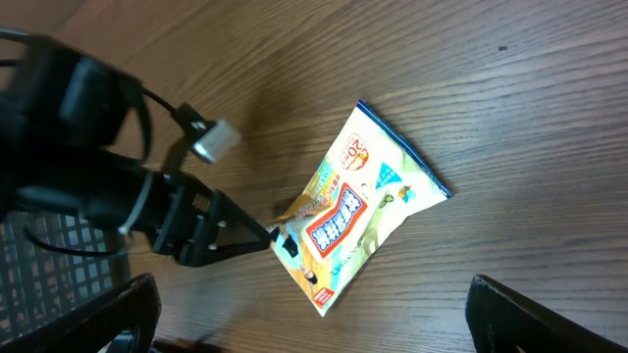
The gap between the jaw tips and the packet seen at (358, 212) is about 25.9 cm.
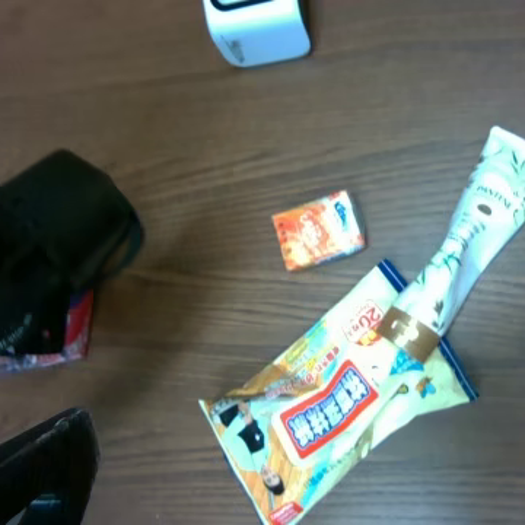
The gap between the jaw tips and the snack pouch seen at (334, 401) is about 31.3 cm.
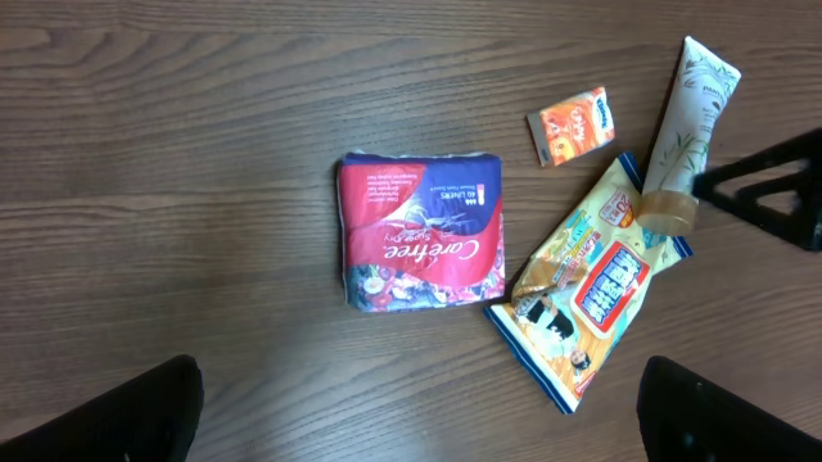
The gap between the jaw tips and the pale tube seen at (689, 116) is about 43.6 cm.
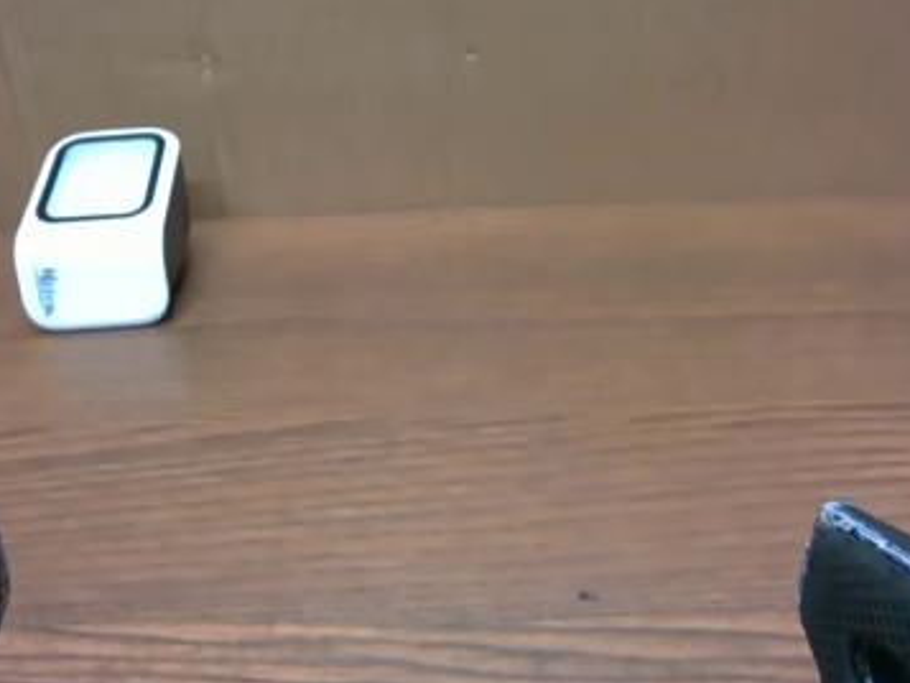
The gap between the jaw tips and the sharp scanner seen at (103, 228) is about 43.5 cm.
